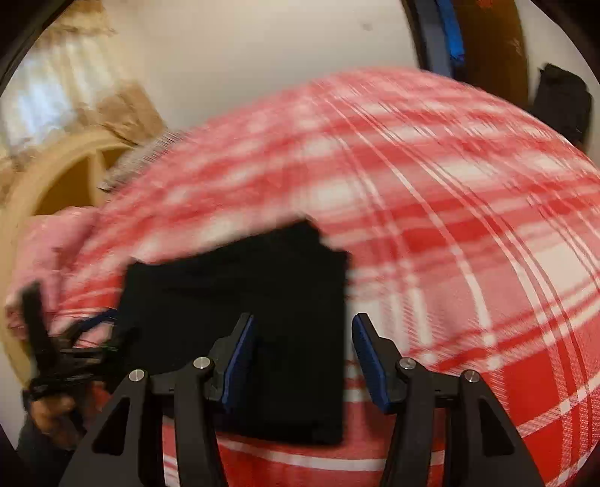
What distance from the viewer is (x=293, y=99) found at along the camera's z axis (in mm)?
735

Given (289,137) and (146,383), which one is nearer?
(146,383)

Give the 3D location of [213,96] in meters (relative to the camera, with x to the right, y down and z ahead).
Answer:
(-0.740, -1.367, 1.495)

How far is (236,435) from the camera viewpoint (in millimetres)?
115

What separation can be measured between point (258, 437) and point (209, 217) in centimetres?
27.9

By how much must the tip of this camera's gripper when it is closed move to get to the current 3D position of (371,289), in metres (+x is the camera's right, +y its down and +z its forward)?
(0.047, -0.015, 0.021)

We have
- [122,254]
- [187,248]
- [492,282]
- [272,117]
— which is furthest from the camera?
[272,117]

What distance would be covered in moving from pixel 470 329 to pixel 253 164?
394 millimetres

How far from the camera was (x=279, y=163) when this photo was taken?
344 mm

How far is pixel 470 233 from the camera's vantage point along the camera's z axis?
14.1cm

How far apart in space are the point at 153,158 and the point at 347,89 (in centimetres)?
103.0

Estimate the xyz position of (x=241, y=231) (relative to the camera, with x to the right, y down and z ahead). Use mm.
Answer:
(-66, -30, 254)

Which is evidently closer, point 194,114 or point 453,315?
point 453,315

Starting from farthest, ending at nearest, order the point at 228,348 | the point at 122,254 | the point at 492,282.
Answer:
the point at 122,254, the point at 492,282, the point at 228,348

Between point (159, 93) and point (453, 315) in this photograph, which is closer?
point (453, 315)

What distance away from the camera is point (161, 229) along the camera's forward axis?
0.34 meters

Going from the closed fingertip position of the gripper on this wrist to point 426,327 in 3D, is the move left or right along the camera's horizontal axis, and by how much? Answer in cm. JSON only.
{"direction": "right", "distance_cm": 7.4}

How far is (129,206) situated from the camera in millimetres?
536

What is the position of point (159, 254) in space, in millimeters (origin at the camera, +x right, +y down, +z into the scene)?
(-207, -5, 292)

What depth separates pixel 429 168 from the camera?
211 millimetres

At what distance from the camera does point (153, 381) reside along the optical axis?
0.07 metres

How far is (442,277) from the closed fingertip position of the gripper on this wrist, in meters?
0.10

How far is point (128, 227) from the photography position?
1.378ft

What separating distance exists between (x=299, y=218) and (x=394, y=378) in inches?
7.00

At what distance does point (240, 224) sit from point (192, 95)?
6.352 feet

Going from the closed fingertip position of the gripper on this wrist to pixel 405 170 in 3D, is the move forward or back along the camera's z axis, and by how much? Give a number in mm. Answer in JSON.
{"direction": "forward", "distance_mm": 93}

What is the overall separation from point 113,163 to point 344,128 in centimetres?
142.9
